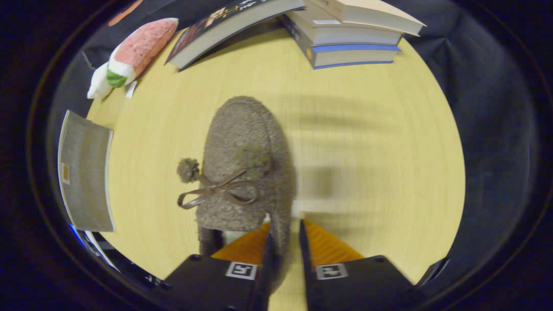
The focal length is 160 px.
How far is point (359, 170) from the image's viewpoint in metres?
0.17

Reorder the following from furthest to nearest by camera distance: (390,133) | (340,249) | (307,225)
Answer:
(390,133)
(307,225)
(340,249)

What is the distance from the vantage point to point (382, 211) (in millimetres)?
149

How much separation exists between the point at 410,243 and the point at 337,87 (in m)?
0.27

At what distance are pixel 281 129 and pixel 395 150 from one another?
0.481ft

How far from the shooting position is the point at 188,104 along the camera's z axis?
0.716ft

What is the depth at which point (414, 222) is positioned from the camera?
0.449 ft

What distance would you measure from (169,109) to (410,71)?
0.44 m

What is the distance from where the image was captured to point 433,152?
156 millimetres

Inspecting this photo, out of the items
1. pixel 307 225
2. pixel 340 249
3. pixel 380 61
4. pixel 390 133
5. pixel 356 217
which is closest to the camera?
pixel 340 249

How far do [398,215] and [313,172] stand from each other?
0.13 m

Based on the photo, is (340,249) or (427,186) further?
(427,186)

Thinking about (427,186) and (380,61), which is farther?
(380,61)

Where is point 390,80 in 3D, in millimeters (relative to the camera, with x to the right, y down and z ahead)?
(180, -139, 191)

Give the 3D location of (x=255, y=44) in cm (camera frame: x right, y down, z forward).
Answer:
(-4.7, -23.4, 23.6)

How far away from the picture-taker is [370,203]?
0.506 feet

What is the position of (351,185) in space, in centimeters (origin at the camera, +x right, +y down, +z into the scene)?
(8.0, 3.8, 16.3)

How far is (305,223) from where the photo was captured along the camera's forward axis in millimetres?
136

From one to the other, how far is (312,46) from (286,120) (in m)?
0.13

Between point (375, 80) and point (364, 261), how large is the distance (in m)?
0.26

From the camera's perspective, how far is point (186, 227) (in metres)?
0.17

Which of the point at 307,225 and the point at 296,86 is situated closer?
the point at 307,225

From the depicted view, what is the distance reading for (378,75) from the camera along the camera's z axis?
195 mm
